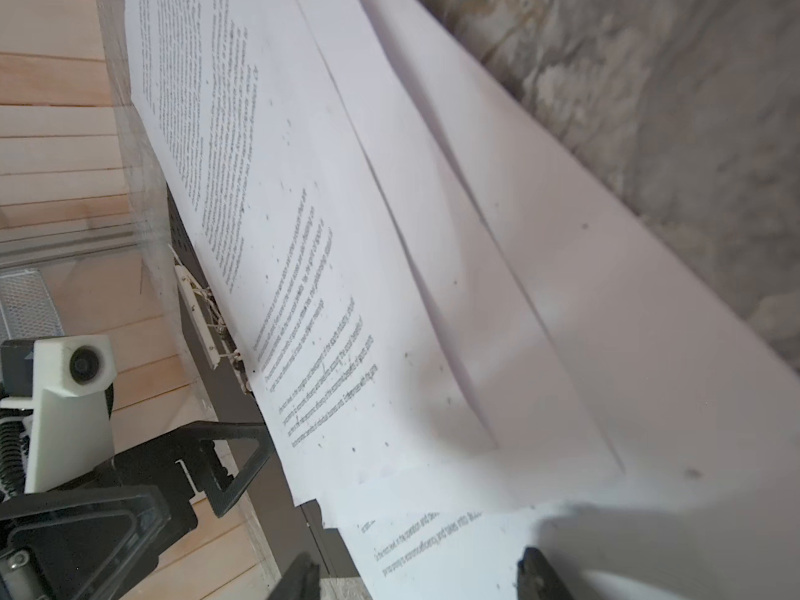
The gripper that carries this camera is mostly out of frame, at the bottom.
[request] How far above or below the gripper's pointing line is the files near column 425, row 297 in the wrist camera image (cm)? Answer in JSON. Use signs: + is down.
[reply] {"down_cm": -5.1}
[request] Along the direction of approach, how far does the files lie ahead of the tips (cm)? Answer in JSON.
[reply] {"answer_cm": 3.1}
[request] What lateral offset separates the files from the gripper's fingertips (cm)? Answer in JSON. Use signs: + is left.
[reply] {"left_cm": -0.4}
